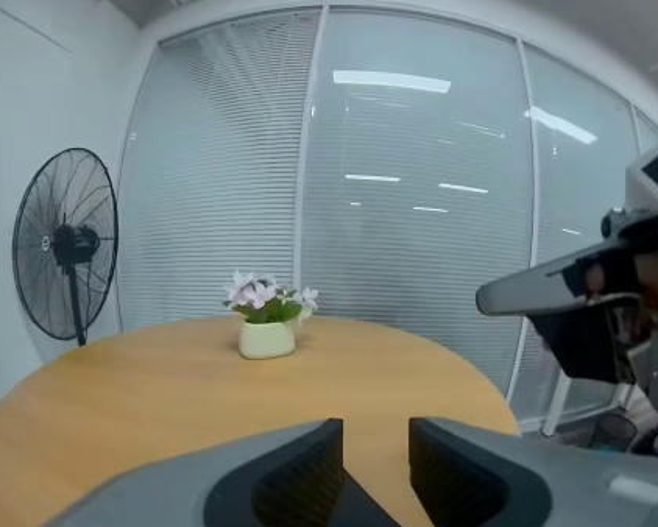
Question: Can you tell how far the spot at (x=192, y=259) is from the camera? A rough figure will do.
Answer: 42 inches.

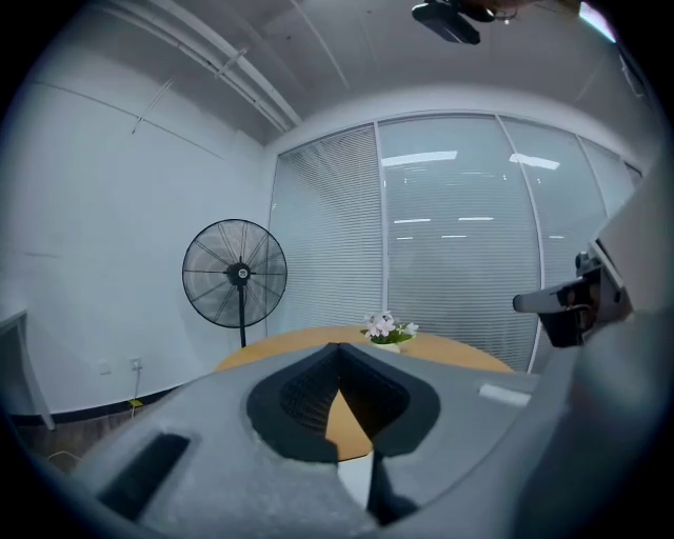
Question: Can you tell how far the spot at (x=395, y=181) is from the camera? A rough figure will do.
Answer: 40 inches.

